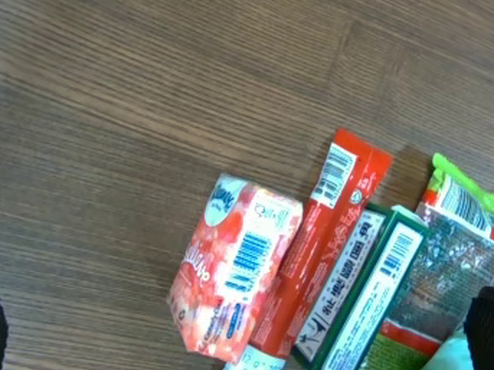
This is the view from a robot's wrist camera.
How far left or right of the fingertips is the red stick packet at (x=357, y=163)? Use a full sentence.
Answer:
For the fingers to line up with the red stick packet at (x=357, y=163), the hand should shift 2.6 inches to the right.
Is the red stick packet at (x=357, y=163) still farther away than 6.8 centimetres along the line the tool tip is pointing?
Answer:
yes
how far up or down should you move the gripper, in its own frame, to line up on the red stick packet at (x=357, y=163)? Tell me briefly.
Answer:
Move the gripper 1.8 inches down.
